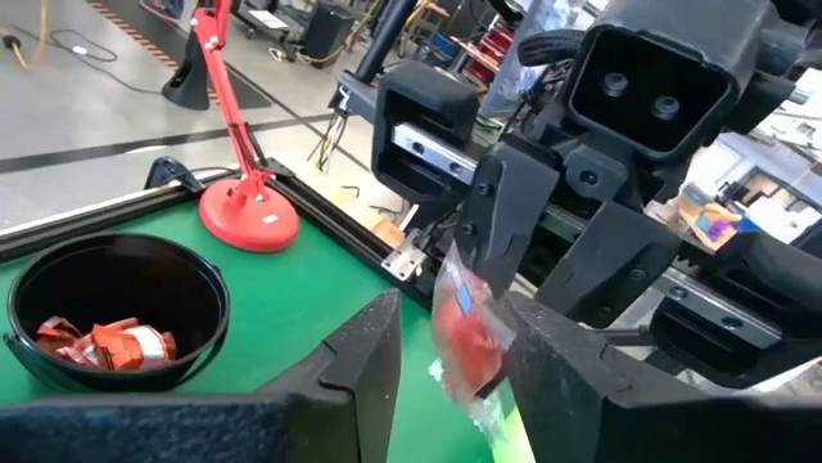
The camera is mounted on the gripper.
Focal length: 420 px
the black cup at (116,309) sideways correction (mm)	left: 302
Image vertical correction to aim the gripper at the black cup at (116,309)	down
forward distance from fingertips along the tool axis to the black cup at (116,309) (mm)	256
